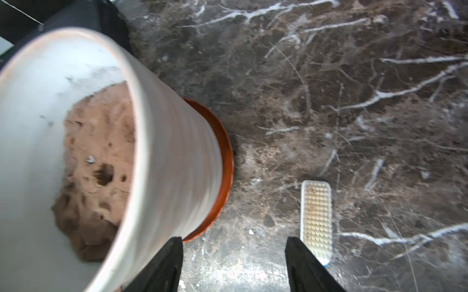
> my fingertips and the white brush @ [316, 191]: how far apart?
It's 6.1 inches.
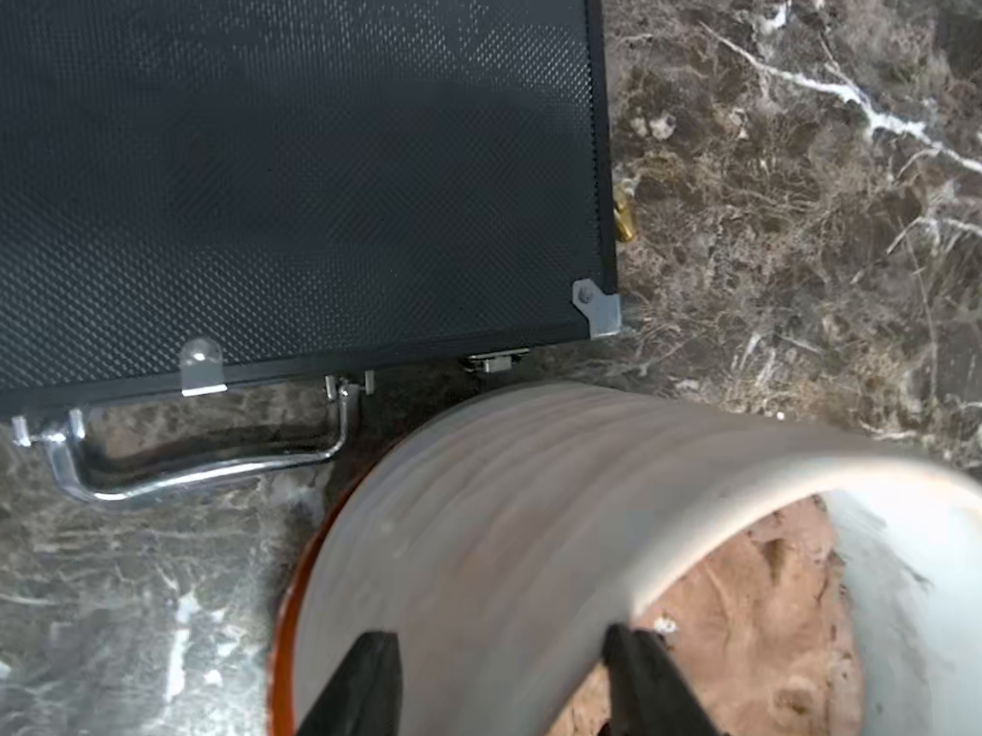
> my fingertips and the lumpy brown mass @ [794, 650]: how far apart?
It's 5.5 inches.
